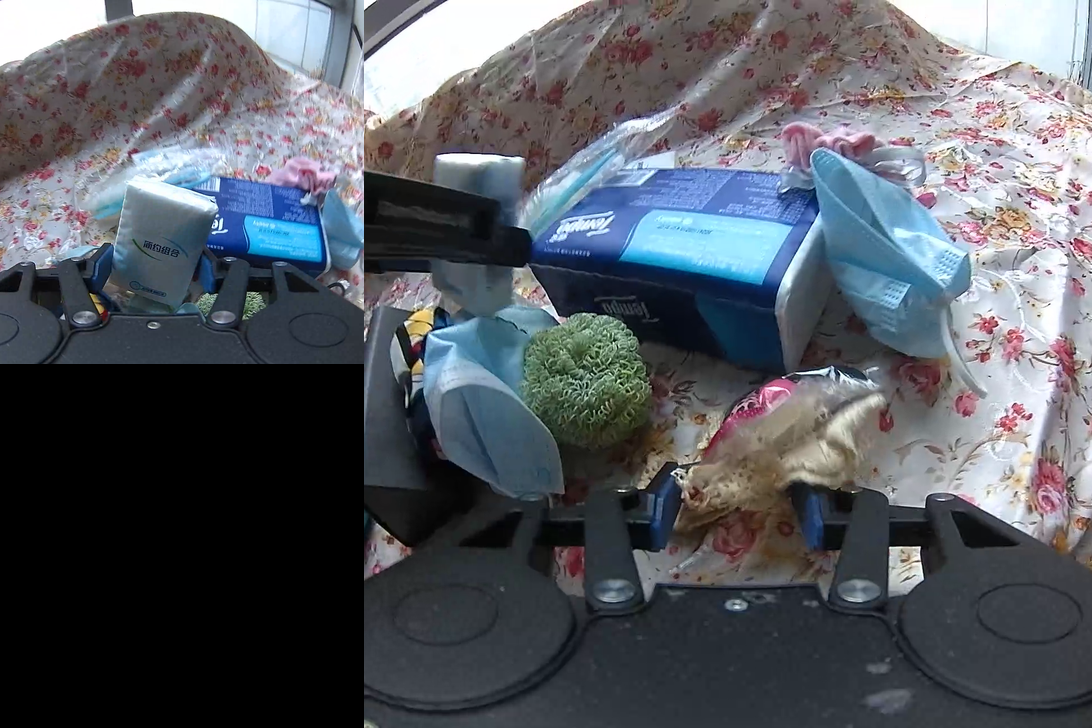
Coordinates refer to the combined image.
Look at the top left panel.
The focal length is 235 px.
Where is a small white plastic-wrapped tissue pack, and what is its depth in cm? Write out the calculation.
Position in the image: (162, 237)
Edges: (119, 227), (200, 255)
Size in the image = √((200 - 119)² + (255 - 227)²) = 86 px
True size ≈ 4.4 cm
Depth = focal length × true size / size in the image = 235 × 4.4 / 86 = 12.0 cm
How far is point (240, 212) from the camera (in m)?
0.196
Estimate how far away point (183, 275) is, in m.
0.118
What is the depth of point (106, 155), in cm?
36.0
